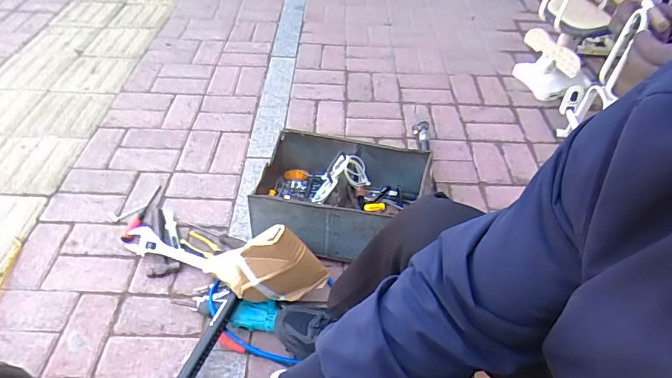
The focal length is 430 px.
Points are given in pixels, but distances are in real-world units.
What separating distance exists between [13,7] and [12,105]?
0.73 metres

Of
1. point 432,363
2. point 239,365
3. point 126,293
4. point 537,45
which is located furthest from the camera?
point 537,45

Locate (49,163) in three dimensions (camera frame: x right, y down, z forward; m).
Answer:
(-0.824, -0.072, 1.245)

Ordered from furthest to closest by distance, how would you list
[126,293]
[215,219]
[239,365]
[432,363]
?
[215,219] > [126,293] > [239,365] > [432,363]

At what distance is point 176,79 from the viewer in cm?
157.6

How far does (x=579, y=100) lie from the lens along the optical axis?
1.29 metres

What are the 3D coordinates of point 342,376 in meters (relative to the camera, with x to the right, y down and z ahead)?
(0.007, 0.192, 0.442)

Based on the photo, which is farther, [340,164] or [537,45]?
[537,45]

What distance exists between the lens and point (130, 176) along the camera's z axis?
1.23 metres

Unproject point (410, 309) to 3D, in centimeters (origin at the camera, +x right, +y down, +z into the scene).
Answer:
(7.4, 11.9, 42.9)

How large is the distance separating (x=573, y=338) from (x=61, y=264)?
1.09m

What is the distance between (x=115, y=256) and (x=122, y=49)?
1027mm

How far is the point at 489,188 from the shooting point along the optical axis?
1217 millimetres

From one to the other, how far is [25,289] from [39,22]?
132.3cm

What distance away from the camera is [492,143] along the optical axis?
132.9cm

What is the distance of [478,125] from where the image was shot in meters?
1.38

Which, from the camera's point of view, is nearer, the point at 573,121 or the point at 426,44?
the point at 573,121

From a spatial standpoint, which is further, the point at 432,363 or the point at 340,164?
the point at 340,164

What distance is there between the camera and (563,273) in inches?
12.08

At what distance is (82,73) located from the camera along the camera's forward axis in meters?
1.54

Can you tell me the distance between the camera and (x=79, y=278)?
1.00 m

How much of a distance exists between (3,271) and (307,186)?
0.74 metres

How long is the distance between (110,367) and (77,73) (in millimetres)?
1112
